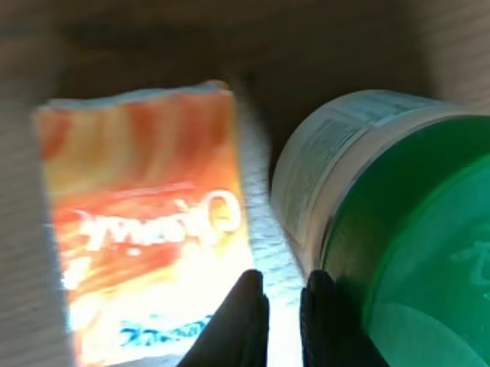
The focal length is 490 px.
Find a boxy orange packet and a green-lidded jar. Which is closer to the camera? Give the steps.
Boxy orange packet: at (138, 146), depth ≈ 12.2 cm
Green-lidded jar: at (487, 230), depth ≈ 8.2 cm
Comparison: 8.2 < 12.2
Answer: green-lidded jar
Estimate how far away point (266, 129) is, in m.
0.157
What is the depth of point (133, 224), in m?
0.124
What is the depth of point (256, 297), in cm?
8.4
